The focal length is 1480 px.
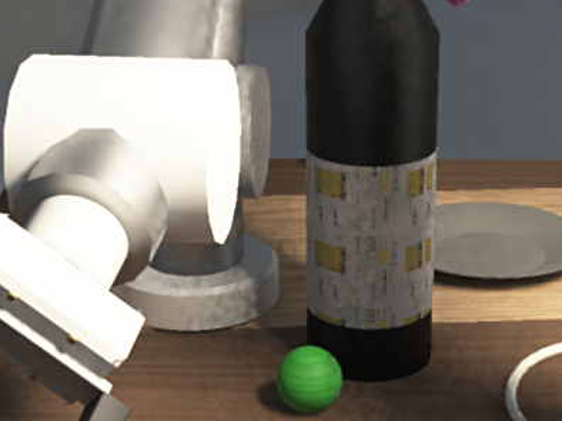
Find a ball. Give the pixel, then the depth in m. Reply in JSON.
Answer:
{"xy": [308, 378], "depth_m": 0.943}

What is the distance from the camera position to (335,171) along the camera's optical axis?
96.0cm

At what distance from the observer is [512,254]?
1.200 m

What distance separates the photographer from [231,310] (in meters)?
1.077

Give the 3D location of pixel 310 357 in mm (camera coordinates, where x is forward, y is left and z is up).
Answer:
(950, -19, -94)

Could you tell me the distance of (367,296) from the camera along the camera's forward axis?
98.3cm

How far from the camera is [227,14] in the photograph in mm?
1063

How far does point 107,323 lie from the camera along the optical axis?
26.95 inches

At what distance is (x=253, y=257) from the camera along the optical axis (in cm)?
112.0

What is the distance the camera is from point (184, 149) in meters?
0.738
